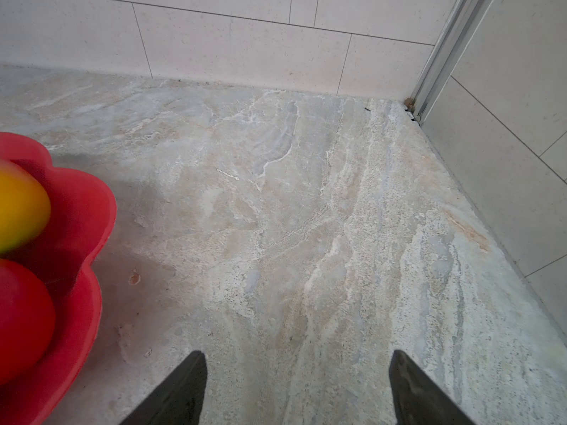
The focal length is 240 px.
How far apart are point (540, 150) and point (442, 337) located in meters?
0.242

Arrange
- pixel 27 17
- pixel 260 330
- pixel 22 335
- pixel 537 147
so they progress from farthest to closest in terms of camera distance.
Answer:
pixel 27 17
pixel 537 147
pixel 260 330
pixel 22 335

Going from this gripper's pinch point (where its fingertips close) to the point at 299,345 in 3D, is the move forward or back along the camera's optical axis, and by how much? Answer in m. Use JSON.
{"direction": "forward", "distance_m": 0.069}

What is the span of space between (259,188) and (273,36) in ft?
0.818

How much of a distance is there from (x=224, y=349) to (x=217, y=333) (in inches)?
0.43

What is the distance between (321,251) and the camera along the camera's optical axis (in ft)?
0.689

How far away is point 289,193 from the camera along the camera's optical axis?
0.818ft

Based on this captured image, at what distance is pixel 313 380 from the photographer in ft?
0.490

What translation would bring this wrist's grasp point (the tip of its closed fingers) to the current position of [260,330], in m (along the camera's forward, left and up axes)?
(0.073, 0.021, -0.023)

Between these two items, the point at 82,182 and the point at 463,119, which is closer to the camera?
the point at 82,182

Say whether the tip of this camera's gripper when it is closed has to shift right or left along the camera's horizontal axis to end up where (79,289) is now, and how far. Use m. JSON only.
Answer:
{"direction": "left", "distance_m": 0.117}

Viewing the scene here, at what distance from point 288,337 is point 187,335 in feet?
0.222

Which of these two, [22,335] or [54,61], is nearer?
[22,335]

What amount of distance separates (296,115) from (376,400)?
314mm

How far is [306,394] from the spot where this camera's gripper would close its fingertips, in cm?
7.4

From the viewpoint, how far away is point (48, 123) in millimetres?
281

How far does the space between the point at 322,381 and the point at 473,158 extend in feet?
1.159

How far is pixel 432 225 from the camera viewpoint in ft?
0.794

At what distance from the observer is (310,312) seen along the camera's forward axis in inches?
6.94

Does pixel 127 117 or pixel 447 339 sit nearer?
pixel 447 339

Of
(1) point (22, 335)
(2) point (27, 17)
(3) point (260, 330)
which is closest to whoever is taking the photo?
(1) point (22, 335)

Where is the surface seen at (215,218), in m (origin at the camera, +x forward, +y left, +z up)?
(0.222, 0.062, -0.006)

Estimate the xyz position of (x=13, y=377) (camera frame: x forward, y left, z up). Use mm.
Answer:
(118, 130, -74)

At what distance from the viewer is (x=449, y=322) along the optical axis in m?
0.180

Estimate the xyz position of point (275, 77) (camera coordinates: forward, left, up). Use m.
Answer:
(0.404, 0.012, 0.207)

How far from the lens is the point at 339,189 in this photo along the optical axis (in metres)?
0.260

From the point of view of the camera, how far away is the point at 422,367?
0.159 m
